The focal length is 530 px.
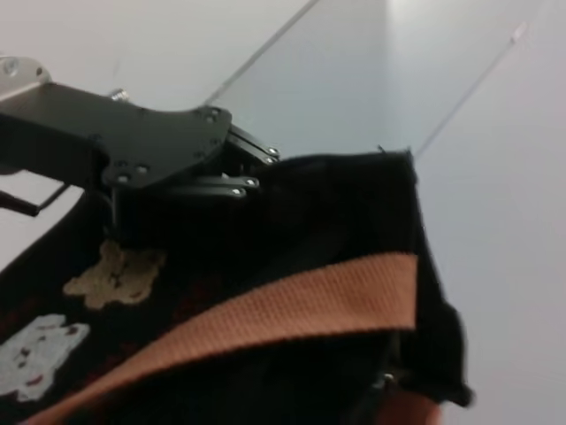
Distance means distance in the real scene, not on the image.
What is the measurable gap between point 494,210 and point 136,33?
0.539 metres

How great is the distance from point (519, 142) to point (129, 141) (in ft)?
1.906

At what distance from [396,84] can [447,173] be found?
0.183 metres

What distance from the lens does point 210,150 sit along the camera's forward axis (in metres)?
0.185

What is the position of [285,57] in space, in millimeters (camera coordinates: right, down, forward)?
(-6, -258, 886)

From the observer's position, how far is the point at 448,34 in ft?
2.636

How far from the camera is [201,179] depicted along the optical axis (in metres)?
0.177

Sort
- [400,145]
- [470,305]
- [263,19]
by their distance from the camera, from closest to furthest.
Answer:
[470,305] < [400,145] < [263,19]

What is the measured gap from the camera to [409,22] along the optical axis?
845 mm

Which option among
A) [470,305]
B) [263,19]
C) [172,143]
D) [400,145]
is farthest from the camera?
[263,19]

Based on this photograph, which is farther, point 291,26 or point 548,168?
point 291,26

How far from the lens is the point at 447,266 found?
0.590m

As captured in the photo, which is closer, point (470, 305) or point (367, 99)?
point (470, 305)

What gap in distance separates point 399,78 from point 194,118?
0.629m

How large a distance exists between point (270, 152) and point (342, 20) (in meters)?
0.765

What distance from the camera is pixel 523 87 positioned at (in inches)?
27.64

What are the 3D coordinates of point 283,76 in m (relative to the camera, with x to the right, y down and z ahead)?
(-0.009, -0.220, 0.860)

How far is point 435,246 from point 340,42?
41.5 centimetres

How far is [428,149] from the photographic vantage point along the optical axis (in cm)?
69.1

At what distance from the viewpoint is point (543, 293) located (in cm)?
54.3

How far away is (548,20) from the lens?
2.485ft

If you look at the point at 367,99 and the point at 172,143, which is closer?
the point at 172,143

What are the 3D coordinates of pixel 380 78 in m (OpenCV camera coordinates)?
(0.135, -0.200, 0.793)
